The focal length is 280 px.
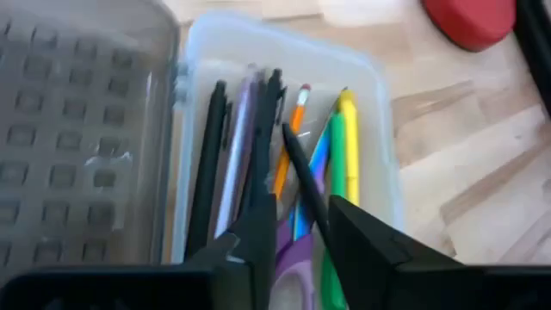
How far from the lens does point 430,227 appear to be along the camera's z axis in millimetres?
235

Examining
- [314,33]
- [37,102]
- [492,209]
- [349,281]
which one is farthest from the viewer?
[492,209]

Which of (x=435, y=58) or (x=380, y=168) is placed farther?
(x=435, y=58)

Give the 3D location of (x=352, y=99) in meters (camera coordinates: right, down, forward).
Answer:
(0.055, -0.044, 0.207)

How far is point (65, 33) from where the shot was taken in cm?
14.5

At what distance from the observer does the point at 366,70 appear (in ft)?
0.79

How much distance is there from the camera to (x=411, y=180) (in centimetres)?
23.7

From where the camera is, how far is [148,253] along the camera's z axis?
0.14 meters

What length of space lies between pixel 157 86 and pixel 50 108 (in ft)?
0.17

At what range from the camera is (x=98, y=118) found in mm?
143

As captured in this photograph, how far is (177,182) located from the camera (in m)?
0.15

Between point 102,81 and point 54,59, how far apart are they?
0.076 feet

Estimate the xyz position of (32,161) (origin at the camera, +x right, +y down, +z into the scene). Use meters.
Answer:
(-0.114, 0.001, 0.128)

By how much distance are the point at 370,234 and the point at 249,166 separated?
0.340ft

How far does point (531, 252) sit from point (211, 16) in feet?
1.25

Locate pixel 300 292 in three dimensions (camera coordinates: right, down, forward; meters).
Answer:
(0.013, 0.080, 0.166)

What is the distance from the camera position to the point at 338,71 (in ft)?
0.74

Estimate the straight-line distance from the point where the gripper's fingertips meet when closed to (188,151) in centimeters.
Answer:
7.7

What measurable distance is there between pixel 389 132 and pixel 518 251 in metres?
0.20

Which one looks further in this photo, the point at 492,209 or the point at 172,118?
the point at 492,209

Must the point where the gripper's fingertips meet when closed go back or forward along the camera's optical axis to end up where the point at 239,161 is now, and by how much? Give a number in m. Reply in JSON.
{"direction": "forward", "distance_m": 0.053}

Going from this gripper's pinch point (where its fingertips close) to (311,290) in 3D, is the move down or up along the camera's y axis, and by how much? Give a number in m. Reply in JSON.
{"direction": "down", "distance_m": 0.058}

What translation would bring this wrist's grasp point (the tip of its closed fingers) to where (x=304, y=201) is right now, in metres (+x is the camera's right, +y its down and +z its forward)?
(0.006, 0.008, 0.065)

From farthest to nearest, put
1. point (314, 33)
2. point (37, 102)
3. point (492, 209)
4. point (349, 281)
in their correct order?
point (492, 209)
point (314, 33)
point (37, 102)
point (349, 281)

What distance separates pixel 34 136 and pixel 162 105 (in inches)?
2.35

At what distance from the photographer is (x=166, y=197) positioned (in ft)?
0.48

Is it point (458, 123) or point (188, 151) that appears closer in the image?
point (188, 151)
